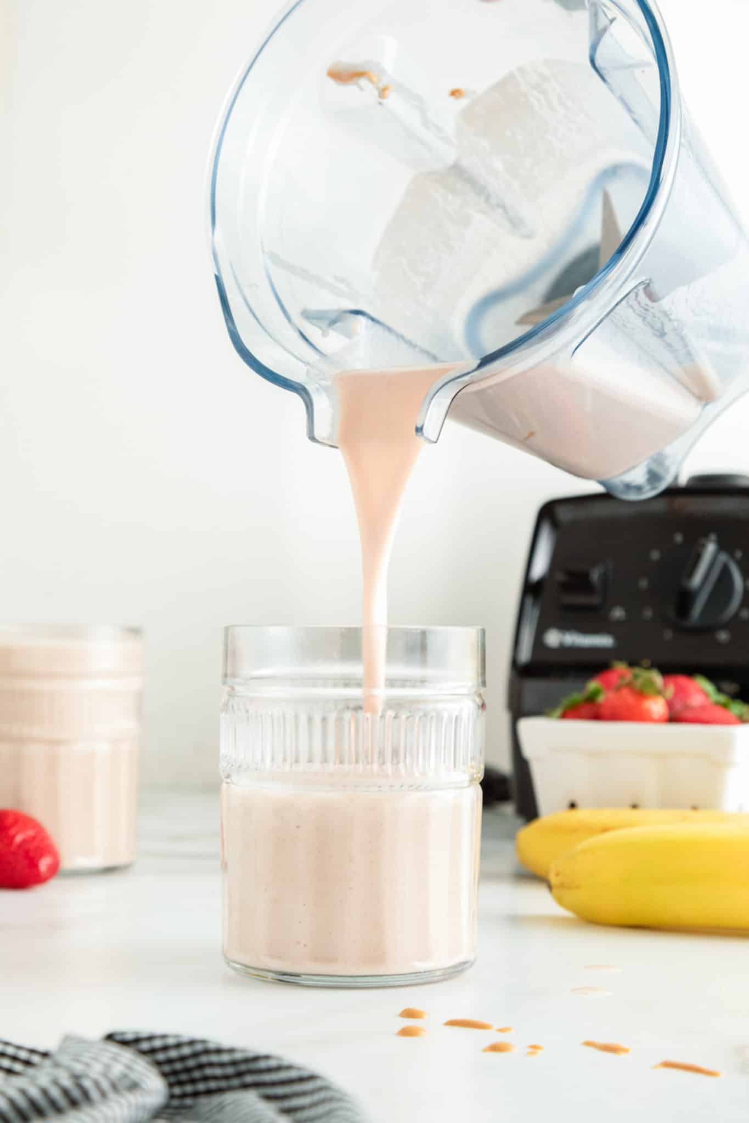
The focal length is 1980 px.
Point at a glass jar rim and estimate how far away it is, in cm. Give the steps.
Pixel: (345, 656)
Edge pixels: (224, 653), (484, 658)
Size in pixels = √((484 − 224)² + (658 − 653)²) = 260 px
Physical size ≈ 8.2 cm
Depth = focal length × physical size ÷ size in pixels = 1980 × 8.2 ÷ 260 = 62.4 cm
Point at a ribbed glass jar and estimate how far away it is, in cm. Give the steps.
Pixel: (349, 803)
Edge pixels: (349, 985), (353, 628)
Size in pixels = √((353 − 349)² + (985 − 628)²) = 357 px
Physical size ≈ 11.2 cm
Depth = focal length × physical size ÷ size in pixels = 1980 × 11.2 ÷ 357 = 62.1 cm
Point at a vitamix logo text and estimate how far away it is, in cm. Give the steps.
Pixel: (576, 639)
Edge pixels: (544, 638), (615, 641)
Size in pixels = √((615 − 544)² + (641 − 638)²) = 71 px
Physical size ≈ 3.6 cm
Depth = focal length × physical size ÷ size in pixels = 1980 × 3.6 ÷ 71 = 100.4 cm
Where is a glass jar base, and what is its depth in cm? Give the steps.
Pixel: (352, 978)
Edge pixels: (226, 963), (466, 969)
Size in pixels = √((466 − 226)² + (969 − 963)²) = 240 px
Physical size ≈ 7.5 cm
Depth = focal length × physical size ÷ size in pixels = 1980 × 7.5 ÷ 240 = 61.9 cm
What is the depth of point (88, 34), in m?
1.161
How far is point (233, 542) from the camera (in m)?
1.169
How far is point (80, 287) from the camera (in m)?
1.151
